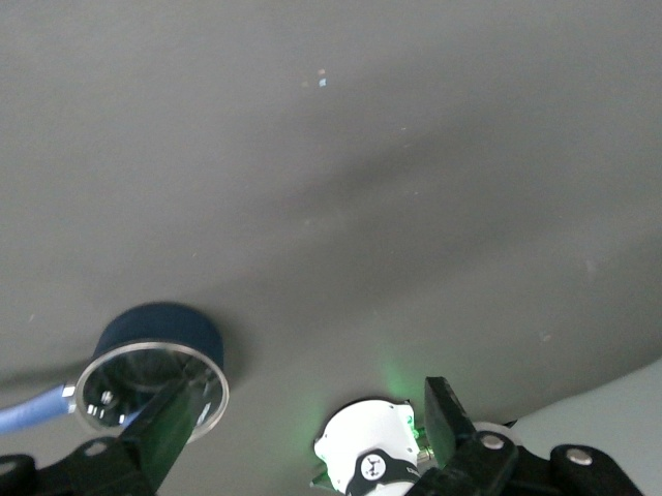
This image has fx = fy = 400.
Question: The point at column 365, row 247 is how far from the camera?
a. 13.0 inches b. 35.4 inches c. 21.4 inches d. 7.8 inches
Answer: c

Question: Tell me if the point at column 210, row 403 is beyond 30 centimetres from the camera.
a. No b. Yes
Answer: b

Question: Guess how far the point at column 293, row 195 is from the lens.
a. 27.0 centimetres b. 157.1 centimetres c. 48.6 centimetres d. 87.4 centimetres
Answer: c

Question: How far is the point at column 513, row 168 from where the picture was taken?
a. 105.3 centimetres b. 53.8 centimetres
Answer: b

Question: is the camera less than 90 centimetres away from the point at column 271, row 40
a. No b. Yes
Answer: b

